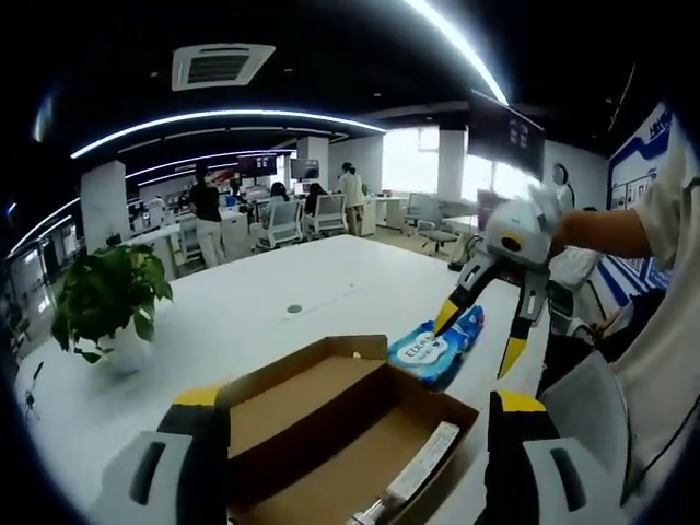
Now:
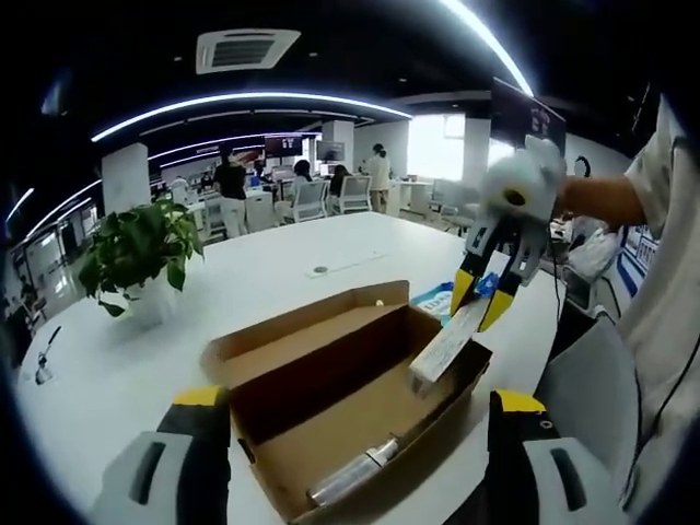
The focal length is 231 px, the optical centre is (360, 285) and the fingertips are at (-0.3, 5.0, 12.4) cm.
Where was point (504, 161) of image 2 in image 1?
[501, 211]
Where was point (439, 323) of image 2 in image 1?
[421, 382]
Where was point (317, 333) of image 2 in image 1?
[292, 393]
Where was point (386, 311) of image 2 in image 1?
[365, 371]
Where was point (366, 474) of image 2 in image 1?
out of view
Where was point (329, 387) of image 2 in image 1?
[310, 452]
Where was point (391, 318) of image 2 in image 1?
[369, 379]
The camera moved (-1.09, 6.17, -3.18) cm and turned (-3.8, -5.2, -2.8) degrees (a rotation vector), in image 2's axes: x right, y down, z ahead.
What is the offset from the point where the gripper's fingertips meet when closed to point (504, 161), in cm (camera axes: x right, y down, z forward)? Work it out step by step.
Match in image 1: (501, 211)
Lens distortion: too large to triangulate
Estimated depth ≈ 15.5 cm
Right of the camera ≈ 12.9 cm
Down from the camera ≈ -11.1 cm
Offset = (right, down, depth) − fingertips = (12.9, -11.1, 15.5) − (-0.3, 5.0, 12.4) = (13.2, -16.1, 3.1) cm
Between the fingers? no
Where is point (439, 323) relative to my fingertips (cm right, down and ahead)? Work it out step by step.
Match in image 1: (421, 382)
Lens distortion: too large to triangulate
Estimated depth ≈ 31.3 cm
Right of the camera ≈ 11.1 cm
Down from the camera ≈ 5.4 cm
Offset = (right, down, depth) − fingertips = (11.1, 5.4, 31.3) − (-0.3, 5.0, 12.4) = (11.4, 0.4, 18.9) cm
Between the fingers? no
